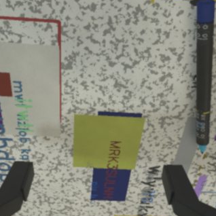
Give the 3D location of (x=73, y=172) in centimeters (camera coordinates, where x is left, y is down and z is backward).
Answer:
(2.6, 4.9, -20.5)

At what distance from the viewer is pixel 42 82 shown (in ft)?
0.529

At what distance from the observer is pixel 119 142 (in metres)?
0.190

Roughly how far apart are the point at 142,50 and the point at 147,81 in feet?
0.065

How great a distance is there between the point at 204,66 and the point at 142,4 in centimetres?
4.7

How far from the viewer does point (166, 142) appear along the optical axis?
0.627 feet

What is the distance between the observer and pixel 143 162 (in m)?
0.201

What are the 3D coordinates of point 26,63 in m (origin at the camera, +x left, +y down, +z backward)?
(0.047, -0.026, -0.154)

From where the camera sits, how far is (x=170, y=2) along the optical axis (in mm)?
139

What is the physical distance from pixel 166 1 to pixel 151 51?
0.090ft

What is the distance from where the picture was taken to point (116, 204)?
227 millimetres

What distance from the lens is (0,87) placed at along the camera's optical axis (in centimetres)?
16.2

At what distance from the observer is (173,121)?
0.181 metres
